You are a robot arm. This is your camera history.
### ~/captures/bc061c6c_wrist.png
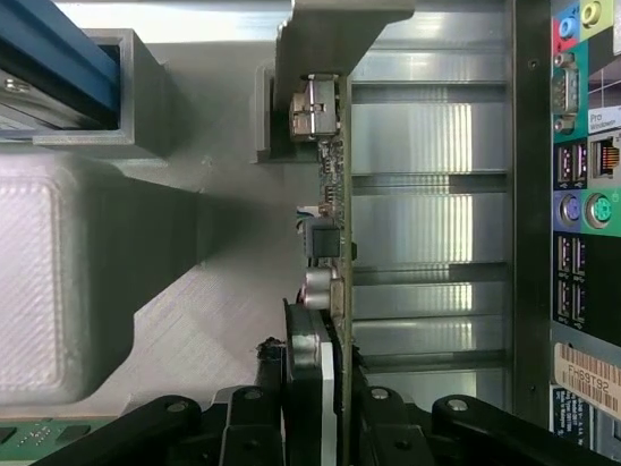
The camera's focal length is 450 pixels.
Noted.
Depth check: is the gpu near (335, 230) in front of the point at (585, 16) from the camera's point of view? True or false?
true
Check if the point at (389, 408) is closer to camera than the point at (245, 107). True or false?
true
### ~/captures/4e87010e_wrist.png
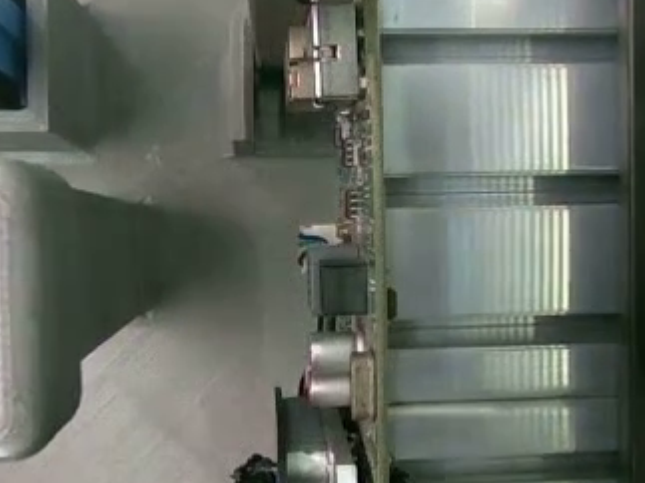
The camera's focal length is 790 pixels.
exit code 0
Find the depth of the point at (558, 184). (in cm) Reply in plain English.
The depth of the point at (558, 184) is 22.5 cm.
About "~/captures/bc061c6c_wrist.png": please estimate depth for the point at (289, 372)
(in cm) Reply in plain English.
The point at (289, 372) sits 11.2 cm from the camera.
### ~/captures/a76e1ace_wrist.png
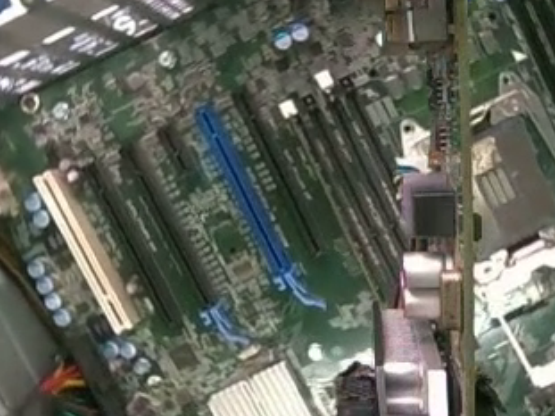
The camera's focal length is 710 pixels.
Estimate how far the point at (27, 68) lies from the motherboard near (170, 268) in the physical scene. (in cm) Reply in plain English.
distance from the motherboard near (170, 268) to the point at (27, 68) is roughly 11.6 cm
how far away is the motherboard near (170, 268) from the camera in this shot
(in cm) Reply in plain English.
Looking through the camera, the motherboard near (170, 268) is about 36.7 cm away.
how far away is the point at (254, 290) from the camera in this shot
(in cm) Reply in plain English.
The point at (254, 290) sits 36.5 cm from the camera.
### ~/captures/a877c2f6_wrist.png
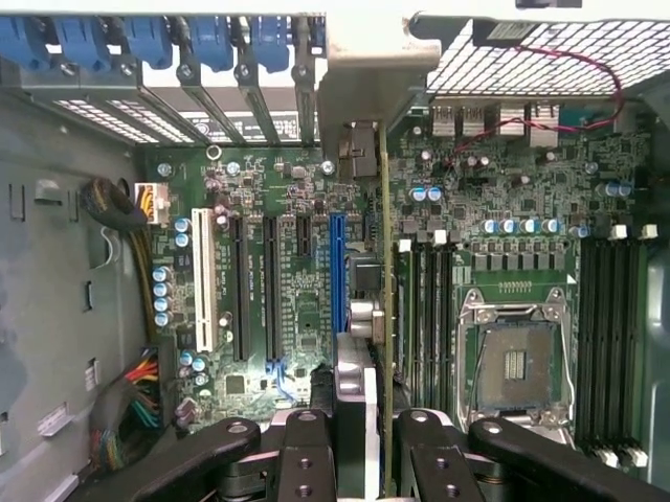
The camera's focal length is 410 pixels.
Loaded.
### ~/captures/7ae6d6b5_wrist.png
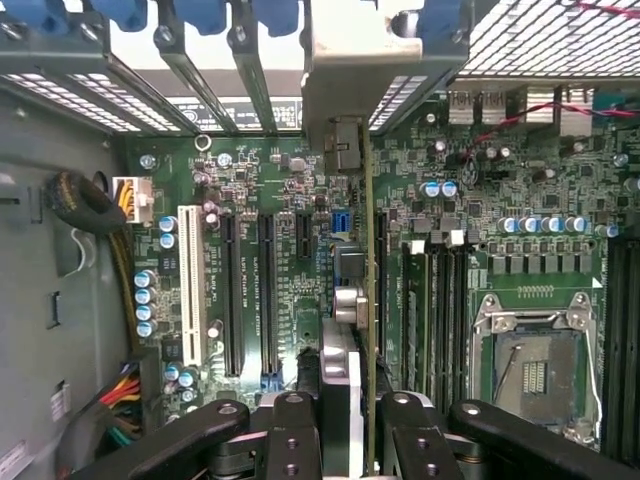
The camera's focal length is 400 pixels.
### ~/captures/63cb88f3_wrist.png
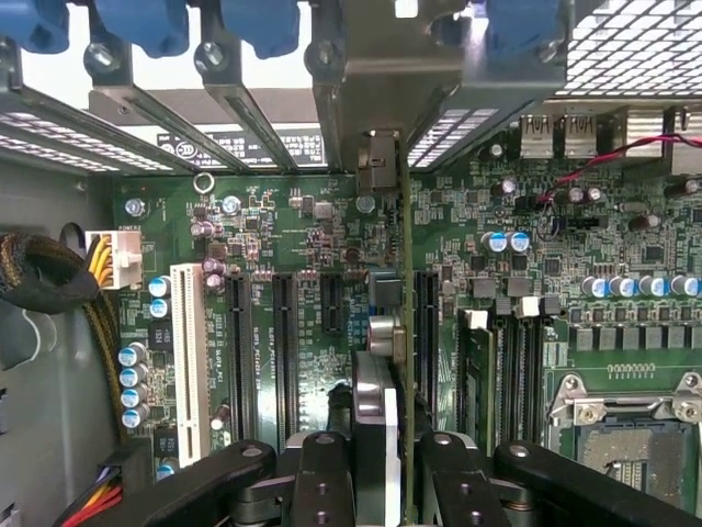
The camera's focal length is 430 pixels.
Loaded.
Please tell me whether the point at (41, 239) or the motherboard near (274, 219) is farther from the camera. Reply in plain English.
For the point at (41, 239) versus the motherboard near (274, 219), the deeper object is the motherboard near (274, 219).
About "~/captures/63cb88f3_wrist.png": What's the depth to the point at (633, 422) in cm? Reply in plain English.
The camera's distance to the point at (633, 422) comes out to 19.6 cm.
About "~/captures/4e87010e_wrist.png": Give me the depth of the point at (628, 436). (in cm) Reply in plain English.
The distance between the lens and the point at (628, 436) is 21.7 cm.
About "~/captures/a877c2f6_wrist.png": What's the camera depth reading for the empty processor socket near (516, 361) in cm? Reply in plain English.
The camera is separated from the empty processor socket near (516, 361) by 26.9 cm.
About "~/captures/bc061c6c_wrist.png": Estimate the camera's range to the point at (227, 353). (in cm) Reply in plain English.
Looking through the camera, the point at (227, 353) is about 19.0 cm away.
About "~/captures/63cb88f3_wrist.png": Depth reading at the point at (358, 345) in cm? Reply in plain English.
In camera coordinates, the point at (358, 345) has a depth of 19.3 cm.
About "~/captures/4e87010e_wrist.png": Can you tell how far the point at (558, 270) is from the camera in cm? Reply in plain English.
The camera sees the point at (558, 270) at a depth of 22.5 cm.
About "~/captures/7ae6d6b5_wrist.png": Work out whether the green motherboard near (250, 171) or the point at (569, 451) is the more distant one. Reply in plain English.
Comparing the green motherboard near (250, 171) with the point at (569, 451), the object at greater depth is the green motherboard near (250, 171).
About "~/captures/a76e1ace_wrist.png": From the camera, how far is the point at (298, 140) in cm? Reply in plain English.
The point at (298, 140) sits 35.2 cm from the camera.
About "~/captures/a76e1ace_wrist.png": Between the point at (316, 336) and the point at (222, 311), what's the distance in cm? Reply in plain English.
The distance separating the point at (316, 336) and the point at (222, 311) is roughly 5.0 cm.
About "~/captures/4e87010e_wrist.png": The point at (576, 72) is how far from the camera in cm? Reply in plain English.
The camera is separated from the point at (576, 72) by 22.4 cm.
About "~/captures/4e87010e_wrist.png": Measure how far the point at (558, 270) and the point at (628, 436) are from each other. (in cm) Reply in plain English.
The 3D distance between the point at (558, 270) and the point at (628, 436) comes to 4.9 cm.
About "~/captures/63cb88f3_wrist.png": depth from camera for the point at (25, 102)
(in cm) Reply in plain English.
Seen from the camera, the point at (25, 102) lies at a depth of 8.5 cm.
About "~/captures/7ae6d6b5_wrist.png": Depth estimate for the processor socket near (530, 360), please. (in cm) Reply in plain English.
The processor socket near (530, 360) lies at roughly 23.2 cm from the camera.
